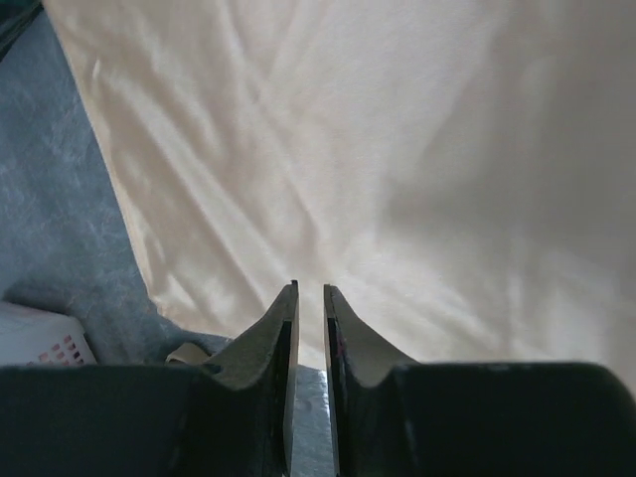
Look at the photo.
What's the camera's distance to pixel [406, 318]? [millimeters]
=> 190mm.
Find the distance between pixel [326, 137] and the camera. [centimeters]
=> 17.2cm.
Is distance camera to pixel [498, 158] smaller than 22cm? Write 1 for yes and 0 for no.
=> 1
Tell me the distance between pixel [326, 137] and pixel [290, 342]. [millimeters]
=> 103mm.
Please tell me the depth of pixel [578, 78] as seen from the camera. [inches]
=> 4.6in.
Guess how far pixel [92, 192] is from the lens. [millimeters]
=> 299mm.
